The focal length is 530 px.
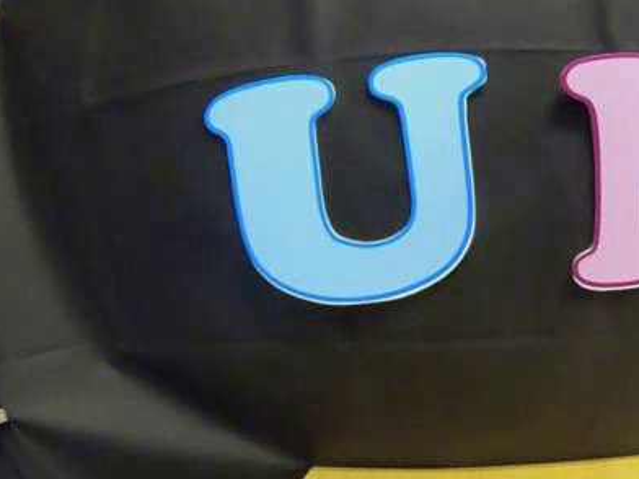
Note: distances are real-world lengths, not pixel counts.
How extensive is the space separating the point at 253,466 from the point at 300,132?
572 mm

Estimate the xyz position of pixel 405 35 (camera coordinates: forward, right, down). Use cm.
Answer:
(55.1, 8.0, -26.6)

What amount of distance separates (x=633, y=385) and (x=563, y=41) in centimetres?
50.2

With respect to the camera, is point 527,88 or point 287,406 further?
point 287,406

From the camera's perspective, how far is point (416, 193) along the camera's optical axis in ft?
1.895

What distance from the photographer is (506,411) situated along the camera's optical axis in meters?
0.623

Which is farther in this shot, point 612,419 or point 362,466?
point 362,466

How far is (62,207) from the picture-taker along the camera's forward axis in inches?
29.26

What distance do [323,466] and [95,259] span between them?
49.5cm

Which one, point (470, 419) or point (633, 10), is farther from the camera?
point (470, 419)

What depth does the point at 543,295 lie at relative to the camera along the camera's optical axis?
56.7cm

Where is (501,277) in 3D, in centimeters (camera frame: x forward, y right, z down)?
(58.0, 21.1, 5.0)

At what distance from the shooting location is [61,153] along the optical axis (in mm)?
731

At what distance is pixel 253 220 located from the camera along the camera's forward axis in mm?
644

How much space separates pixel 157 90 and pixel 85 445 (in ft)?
2.028

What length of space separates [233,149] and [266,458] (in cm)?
51.8

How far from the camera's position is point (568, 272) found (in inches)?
21.71

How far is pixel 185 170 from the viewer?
26.15 inches

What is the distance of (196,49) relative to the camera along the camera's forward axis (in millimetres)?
632

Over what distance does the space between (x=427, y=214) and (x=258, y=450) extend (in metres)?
0.490

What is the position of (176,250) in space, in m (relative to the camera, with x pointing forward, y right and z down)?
(0.692, -0.195, 0.012)
